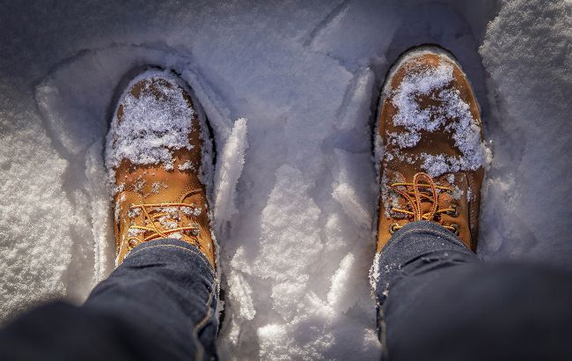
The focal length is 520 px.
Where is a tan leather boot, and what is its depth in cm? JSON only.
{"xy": [429, 147], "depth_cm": 56.0}
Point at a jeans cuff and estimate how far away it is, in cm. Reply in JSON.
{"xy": [414, 251], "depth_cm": 47.6}
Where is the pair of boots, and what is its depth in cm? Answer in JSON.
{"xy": [404, 156], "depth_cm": 56.4}
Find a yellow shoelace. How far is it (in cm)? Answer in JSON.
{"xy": [153, 224], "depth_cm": 53.9}
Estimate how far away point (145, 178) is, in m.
0.557
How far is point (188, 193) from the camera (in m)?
0.556
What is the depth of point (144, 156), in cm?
56.0
